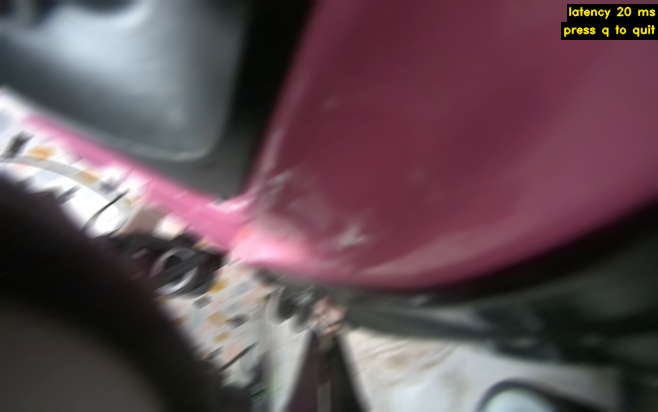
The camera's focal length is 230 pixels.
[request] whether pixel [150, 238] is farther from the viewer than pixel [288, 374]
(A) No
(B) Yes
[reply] (A)
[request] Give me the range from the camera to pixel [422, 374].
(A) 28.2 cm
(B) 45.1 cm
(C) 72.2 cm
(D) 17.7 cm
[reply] (D)
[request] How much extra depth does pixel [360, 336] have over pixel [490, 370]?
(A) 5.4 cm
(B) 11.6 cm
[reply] (B)
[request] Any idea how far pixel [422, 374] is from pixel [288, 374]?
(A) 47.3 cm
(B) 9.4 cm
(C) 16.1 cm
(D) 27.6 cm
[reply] (D)
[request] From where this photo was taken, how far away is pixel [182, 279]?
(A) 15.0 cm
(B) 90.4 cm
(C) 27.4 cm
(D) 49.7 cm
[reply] (C)
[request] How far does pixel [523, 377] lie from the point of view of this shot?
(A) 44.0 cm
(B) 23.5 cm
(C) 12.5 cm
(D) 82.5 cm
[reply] (C)
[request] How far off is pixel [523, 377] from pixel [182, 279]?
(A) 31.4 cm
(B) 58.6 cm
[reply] (A)
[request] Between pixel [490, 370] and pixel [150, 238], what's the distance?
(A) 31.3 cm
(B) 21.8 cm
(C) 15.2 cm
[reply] (A)
